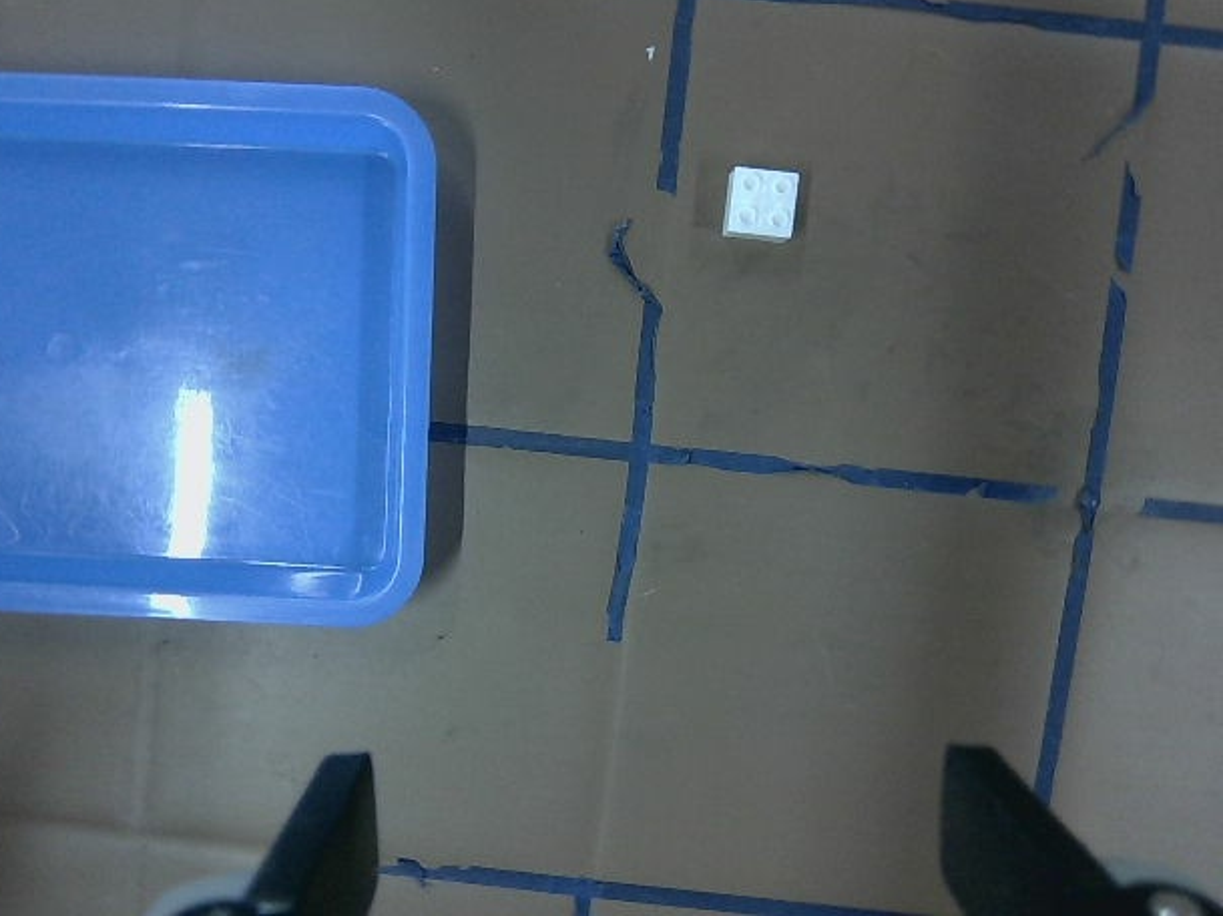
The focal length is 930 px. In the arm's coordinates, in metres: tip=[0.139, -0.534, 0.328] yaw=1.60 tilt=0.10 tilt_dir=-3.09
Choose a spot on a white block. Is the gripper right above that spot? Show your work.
White block: pixel (762, 193)
Spot straight below the gripper: (612, 536)
Error right in the image ≈ 0.077 m
Error up in the image ≈ 0.170 m
Image right, in the arm's axes = (cos(yaw), sin(yaw)) = (cos(1.60), sin(1.60)) = (-0.029, 1.000)
Image up, in the arm's axes = (-sin(yaw), cos(yaw)) = (-1.000, -0.029)
Move = error right * image right + error up * image up = 0.077 * (-0.029, 1.000) + 0.170 * (-1.000, -0.029) = (-0.172, 0.072) m
Target = tip + move = (0.139, -0.534) + (-0.172, 0.072) = (-0.033, -0.462) m
Distance to move = sqrt((-0.172)^2 + 0.072^2) = 0.186 m
Lined up (within 0.02 m)? 0.186 >= 0.02, so no
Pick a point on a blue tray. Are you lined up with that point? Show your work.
Blue tray: pixel (185, 268)
Spot straight below the gripper: (612, 536)
Error right in the image ≈ -0.217 m
Error up in the image ≈ 0.145 m
Image right, in the arm's axes = (cos(yaw), sin(yaw)) = (cos(1.60), sin(1.60)) = (-0.029, 1.000)
Image up, in the arm's axes = (-sin(yaw), cos(yaw)) = (-1.000, -0.029)
Move = error right * image right + error up * image up = -0.217 * (-0.029, 1.000) + 0.145 * (-1.000, -0.029) = (-0.139, -0.221) m
Target = tip + move = (0.139, -0.534) + (-0.139, -0.221) = (0.000, -0.755) m
Distance to move = sqrt((-0.139)^2 + (-0.221)^2) = 0.261 m
Lined up (within 0.02 m)? 0.261 >= 0.02, so no
